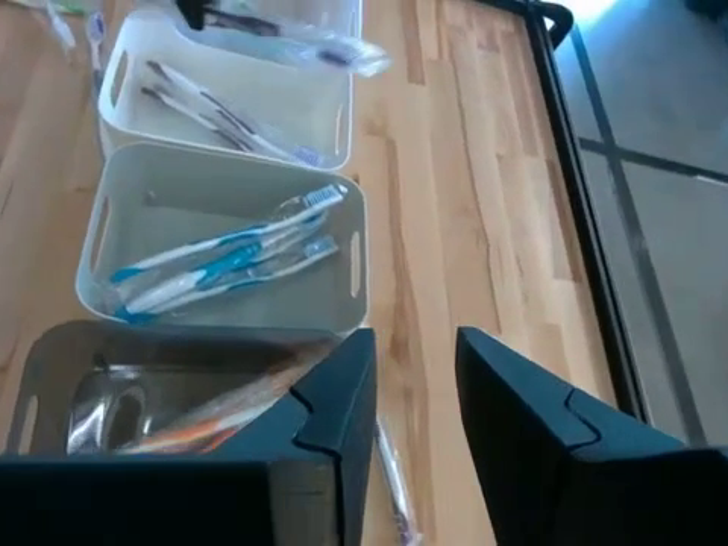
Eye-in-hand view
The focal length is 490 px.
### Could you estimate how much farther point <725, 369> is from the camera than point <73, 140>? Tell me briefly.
Around 52.5 inches deeper.

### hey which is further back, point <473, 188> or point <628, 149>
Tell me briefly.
My answer is point <628, 149>.

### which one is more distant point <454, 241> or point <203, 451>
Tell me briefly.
My answer is point <454, 241>.

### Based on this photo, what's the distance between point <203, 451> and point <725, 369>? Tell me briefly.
Around 80.9 inches, point to point.

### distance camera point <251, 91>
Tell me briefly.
Around 19.2 inches.

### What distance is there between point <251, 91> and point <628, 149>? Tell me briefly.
Just about 84.3 inches.

